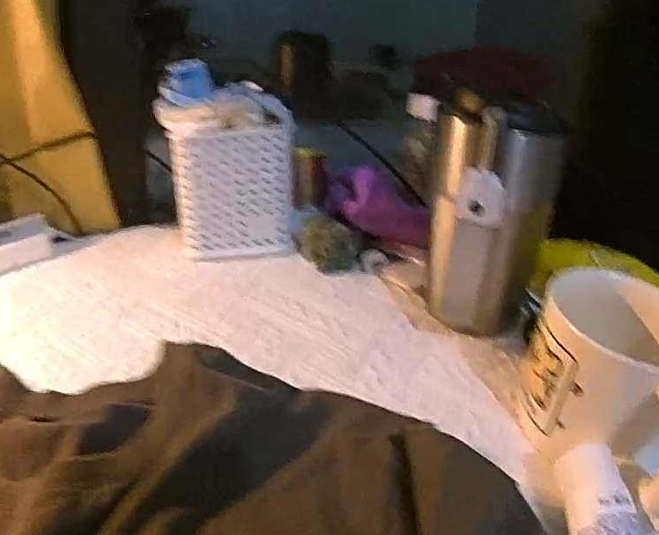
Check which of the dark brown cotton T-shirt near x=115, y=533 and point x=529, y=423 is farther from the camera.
point x=529, y=423
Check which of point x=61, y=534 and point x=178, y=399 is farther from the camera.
point x=178, y=399
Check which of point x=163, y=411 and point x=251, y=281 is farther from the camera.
point x=251, y=281
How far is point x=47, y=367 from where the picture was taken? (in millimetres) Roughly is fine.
330
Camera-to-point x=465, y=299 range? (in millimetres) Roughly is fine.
334
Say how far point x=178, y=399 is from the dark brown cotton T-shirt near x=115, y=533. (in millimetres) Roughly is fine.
82
